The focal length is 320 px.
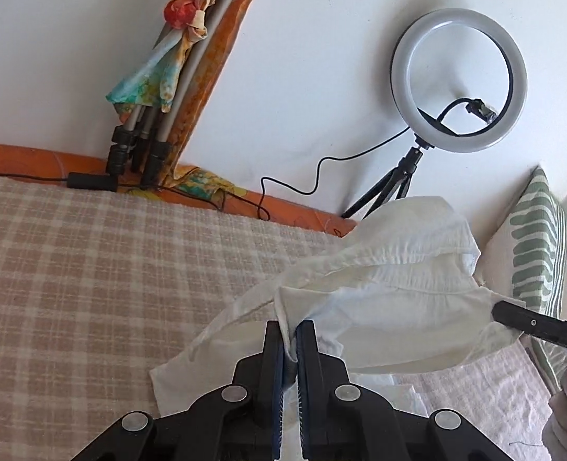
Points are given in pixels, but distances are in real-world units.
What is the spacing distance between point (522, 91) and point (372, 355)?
1.681 feet

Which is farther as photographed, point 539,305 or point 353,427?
point 539,305

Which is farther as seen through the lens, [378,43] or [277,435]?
[378,43]

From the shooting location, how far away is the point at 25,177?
28.8 centimetres

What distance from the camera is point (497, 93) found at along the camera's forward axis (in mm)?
508

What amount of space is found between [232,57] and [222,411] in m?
0.396

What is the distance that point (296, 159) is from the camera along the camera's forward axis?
0.502 meters

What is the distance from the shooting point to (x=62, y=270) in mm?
239

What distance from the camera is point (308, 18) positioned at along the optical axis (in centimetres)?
34.7

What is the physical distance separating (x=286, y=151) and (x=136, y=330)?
0.345 m

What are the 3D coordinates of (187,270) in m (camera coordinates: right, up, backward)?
(-0.099, -0.041, -0.318)

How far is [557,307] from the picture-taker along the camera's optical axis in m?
0.890

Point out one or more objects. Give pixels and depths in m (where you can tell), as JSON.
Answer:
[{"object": "striped pillow", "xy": [537, 239], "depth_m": 0.711}, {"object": "checked blanket", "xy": [35, 318], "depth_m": 0.192}, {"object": "small white shirt", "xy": [406, 313]}, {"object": "small tripod", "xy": [406, 168], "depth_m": 0.501}, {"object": "coloured scarf", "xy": [171, 77], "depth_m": 0.296}]

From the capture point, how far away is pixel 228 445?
0.203ft

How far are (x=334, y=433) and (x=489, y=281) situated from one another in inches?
36.92

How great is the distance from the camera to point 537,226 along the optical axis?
71.5 centimetres

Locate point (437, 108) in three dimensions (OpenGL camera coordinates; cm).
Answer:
(27.5, 22.3, -50.1)
